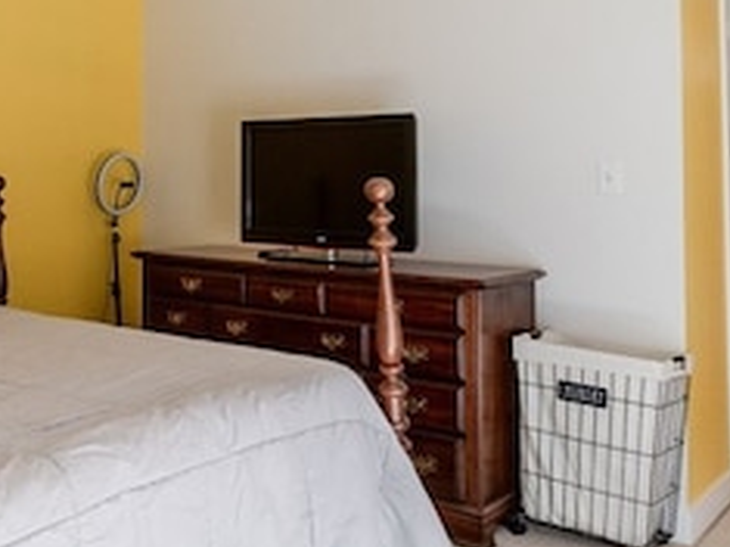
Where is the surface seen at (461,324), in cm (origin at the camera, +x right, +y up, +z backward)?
(28, -17, -305)

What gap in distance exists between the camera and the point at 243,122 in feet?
12.5

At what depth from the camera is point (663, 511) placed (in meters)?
3.12

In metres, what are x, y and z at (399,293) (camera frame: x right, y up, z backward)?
(0.09, -0.07, -3.13)

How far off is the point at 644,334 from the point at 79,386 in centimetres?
212

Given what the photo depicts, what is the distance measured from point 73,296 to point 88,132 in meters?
0.80

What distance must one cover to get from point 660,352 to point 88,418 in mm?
2226

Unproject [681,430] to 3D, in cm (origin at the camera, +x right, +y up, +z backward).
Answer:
(97, -50, -314)

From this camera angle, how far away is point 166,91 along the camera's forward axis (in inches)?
170

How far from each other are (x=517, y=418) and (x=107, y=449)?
209cm

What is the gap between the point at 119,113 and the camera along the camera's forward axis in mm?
4285

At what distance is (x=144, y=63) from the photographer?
4.38 meters

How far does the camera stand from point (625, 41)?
3.25 m

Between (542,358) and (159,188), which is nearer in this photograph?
(542,358)

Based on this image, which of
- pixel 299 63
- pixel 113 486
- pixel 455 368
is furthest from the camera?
pixel 299 63

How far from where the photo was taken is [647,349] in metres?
3.28

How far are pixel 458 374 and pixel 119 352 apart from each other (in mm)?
1316

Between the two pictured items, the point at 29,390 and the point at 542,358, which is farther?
the point at 542,358

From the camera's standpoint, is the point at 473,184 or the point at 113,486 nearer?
the point at 113,486

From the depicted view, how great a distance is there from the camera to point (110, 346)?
2.18m

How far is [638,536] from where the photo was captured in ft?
9.82

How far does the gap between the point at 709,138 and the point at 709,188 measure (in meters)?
0.18

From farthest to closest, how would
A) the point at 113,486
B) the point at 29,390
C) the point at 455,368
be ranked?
the point at 455,368
the point at 29,390
the point at 113,486
